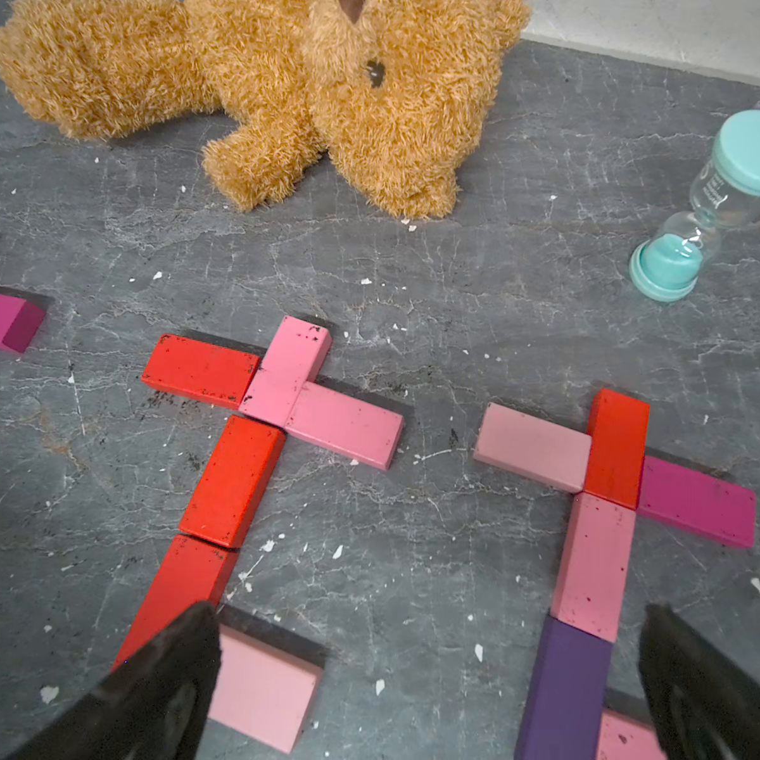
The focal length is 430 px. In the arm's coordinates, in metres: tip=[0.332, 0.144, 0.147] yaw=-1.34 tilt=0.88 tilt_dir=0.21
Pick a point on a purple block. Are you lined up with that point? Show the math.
Purple block: at (567, 691)
Going straight down, the gripper lands at: (429, 600)
Gap right in the image ≈ 0.064 m
Gap up in the image ≈ -0.034 m
Image right, in the arm's axes = (cos(yaw), sin(yaw)) = (cos(-1.34), sin(-1.34)) = (0.229, -0.973)
Image up, in the arm's axes = (-sin(yaw), cos(yaw)) = (0.973, 0.229)
Move = gap right × image right + gap up × image up = 0.064 × (0.229, -0.973) + (-0.034) × (0.973, 0.229) = (-0.018, -0.070) m
New position = tip + move = (0.332, 0.144) + (-0.018, -0.070) = (0.314, 0.074) m
Distance to move = √((-0.018)² + (-0.070)²) = 0.072 m
Lined up (within 0.02 m)? 0.072 ≥ 0.02, so no
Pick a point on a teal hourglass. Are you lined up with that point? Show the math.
Teal hourglass: at (718, 204)
Going straight down, the gripper lands at: (429, 600)
Gap right in the image ≈ 0.146 m
Gap up in the image ≈ 0.177 m
Image right, in the arm's axes = (cos(yaw), sin(yaw)) = (cos(-1.34), sin(-1.34)) = (0.229, -0.973)
Image up, in the arm's axes = (-sin(yaw), cos(yaw)) = (0.973, 0.229)
Move = gap right × image right + gap up × image up = 0.146 × (0.229, -0.973) + 0.177 × (0.973, 0.229) = (0.206, -0.102) m
New position = tip + move = (0.332, 0.144) + (0.206, -0.102) = (0.538, 0.042) m
Distance to move = √(0.206² + (-0.102)²) = 0.230 m
Lined up (within 0.02 m)? 0.230 ≥ 0.02, so no
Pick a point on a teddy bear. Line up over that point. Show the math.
Teddy bear: at (257, 86)
Going straight down, the gripper lands at: (429, 600)
Gap right in the image ≈ -0.116 m
Gap up in the image ≈ 0.281 m
Image right, in the arm's axes = (cos(yaw), sin(yaw)) = (cos(-1.34), sin(-1.34)) = (0.229, -0.973)
Image up, in the arm's axes = (-sin(yaw), cos(yaw)) = (0.973, 0.229)
Move = gap right × image right + gap up × image up = -0.116 × (0.229, -0.973) + 0.281 × (0.973, 0.229) = (0.247, 0.177) m
New position = tip + move = (0.332, 0.144) + (0.247, 0.177) = (0.579, 0.321) m
Distance to move = √(0.247² + 0.177²) = 0.304 m
Lined up already (within 0.02 m)? 0.304 ≥ 0.02, so no
